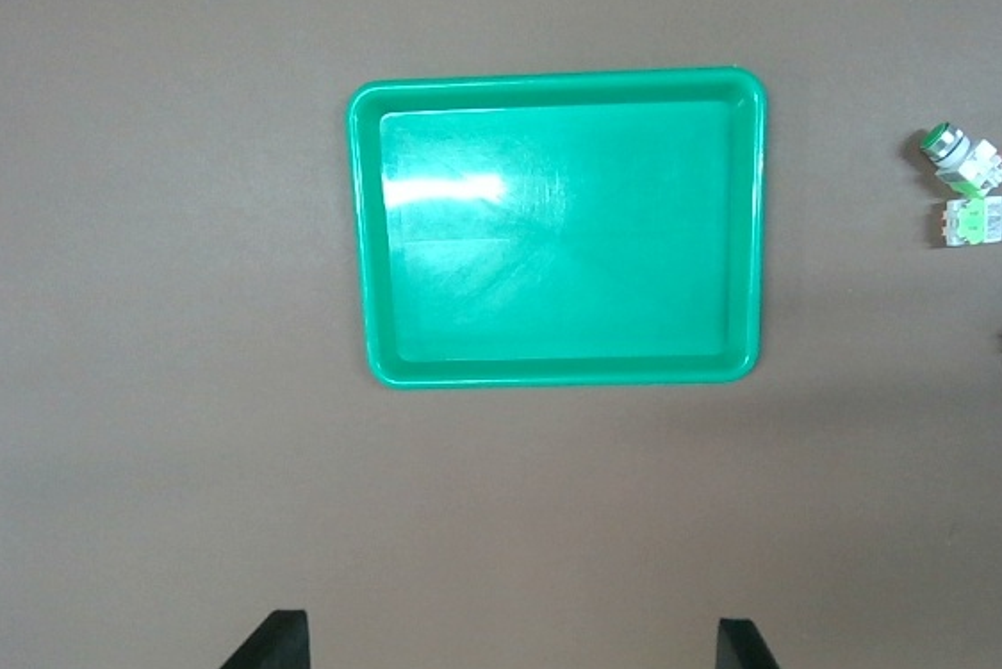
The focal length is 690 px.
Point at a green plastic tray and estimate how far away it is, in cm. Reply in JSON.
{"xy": [562, 227], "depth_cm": 59.4}
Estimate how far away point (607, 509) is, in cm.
65.3
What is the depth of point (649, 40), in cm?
55.8
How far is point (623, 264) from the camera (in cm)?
59.9
